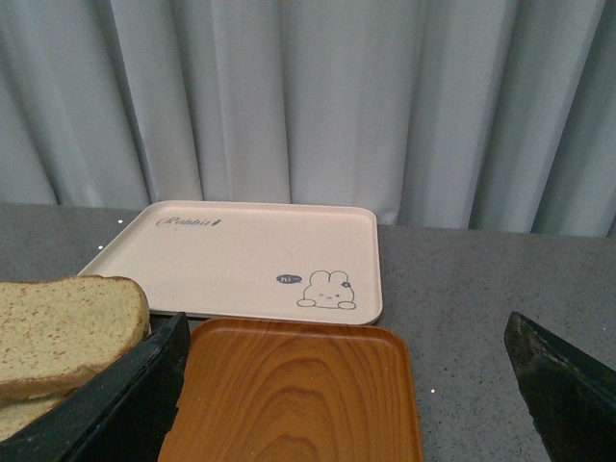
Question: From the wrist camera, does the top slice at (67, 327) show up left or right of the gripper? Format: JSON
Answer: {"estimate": "left"}

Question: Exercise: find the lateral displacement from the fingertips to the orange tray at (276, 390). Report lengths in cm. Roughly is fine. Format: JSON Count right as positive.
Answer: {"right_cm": -4}

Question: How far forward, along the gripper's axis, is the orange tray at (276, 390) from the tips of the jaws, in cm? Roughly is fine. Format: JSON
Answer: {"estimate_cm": 16}

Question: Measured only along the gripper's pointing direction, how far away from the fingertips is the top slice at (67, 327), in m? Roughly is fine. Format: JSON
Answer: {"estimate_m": 0.17}

